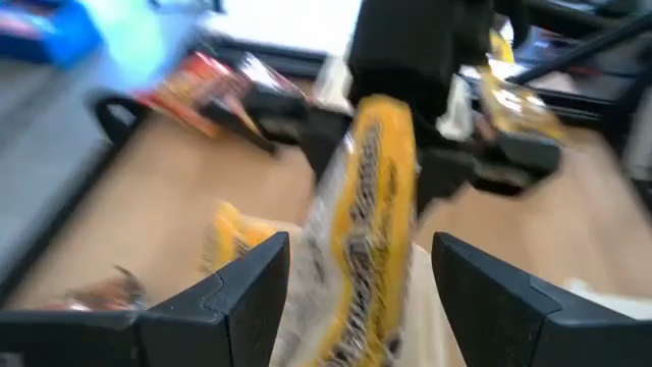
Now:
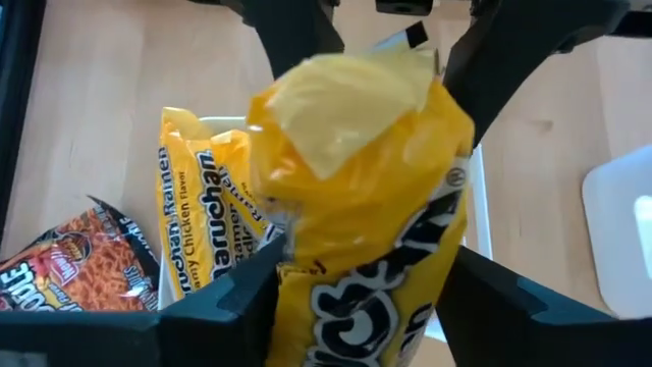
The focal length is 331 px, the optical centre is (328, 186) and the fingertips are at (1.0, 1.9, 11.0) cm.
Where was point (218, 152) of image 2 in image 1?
[250, 240]
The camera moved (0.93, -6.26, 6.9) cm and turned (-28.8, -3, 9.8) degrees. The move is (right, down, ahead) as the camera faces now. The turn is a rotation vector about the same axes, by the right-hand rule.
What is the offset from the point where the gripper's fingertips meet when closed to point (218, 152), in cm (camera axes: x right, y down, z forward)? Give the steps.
In image 1: (250, 240)
Lens distortion: small
Without the rotation = (250, 240) rotated by (28.8, 3, -9.8) degrees = (262, 82)
Parallax in y = 82 - 152 = -70 px
Pixels from centre = 82 - 186 = -104 px
Depth = (focal length * move down - pixels from centre * move ahead) / parallax = (331 * (-6.26) - (-104) * 6.9) / (-70) = (-2072.06 - (-717.6)) / (-70) = -1354.46 / (-70) = 19.3 cm
Right of the camera = (x - centre x) * depth / focal length = (218 - 328) * 19.3 / 331 = -6.4 cm
Down from the camera = (y - centre y) * depth / focal length = (152 - 186) * 19.3 / 331 = -2.0 cm
From the fingertips = (right, down, depth) - fingertips = (-6.4, -2.0, 19.3) - (1.0, 1.9, 11.0) = (-7.4, -3.9, 8.3) cm
Between the fingers? no
